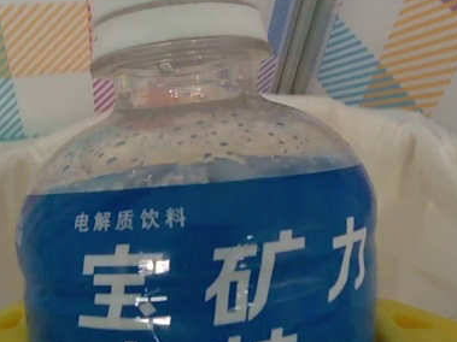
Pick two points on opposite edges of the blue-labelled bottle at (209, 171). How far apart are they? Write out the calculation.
Actual size ~ 5.1 cm
Endpoints: (41, 171), (364, 171)
Size in pixels = 364 - 41 = 323 px
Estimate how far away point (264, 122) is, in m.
0.074
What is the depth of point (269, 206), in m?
0.062
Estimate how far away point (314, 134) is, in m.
0.075
